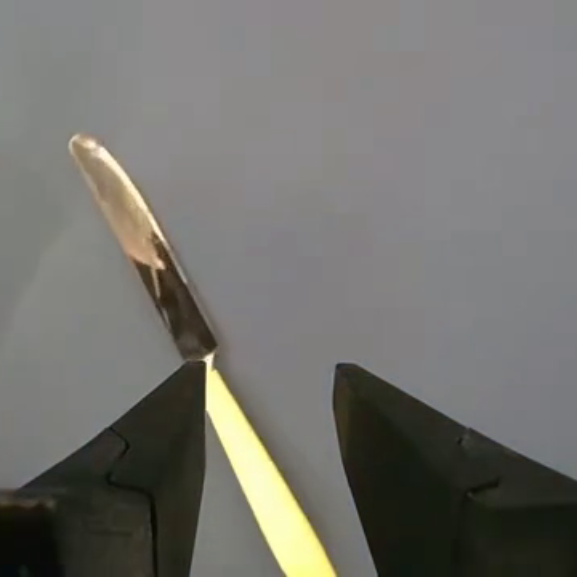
**When the wrist drifts left in the image from above the shiny blade located at [117, 197], is it going toward or away from the cream-handled knife located at [289, 534]?**
away from

**Is a right pan the correct fix for the shiny blade located at [117, 197] being off-centre?**
no

